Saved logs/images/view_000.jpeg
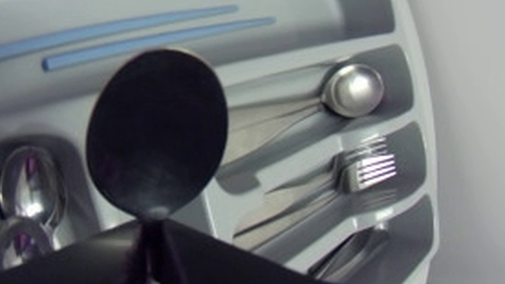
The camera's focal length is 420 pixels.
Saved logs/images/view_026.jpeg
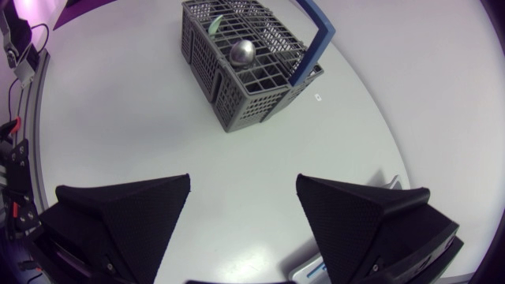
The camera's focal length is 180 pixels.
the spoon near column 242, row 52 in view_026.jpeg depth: 0.18 meters.
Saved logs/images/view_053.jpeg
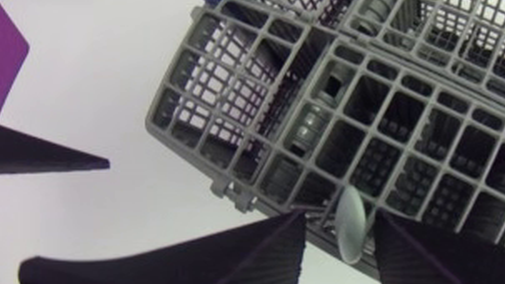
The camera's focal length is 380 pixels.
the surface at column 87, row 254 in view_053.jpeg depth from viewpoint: 0.33 meters.
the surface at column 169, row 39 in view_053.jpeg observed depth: 0.34 meters.
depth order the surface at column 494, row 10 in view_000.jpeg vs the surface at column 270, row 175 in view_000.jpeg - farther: The surface at column 494, row 10 in view_000.jpeg.
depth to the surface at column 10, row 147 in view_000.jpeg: 0.16 meters.
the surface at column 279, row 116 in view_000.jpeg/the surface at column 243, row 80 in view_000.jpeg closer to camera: The surface at column 243, row 80 in view_000.jpeg.
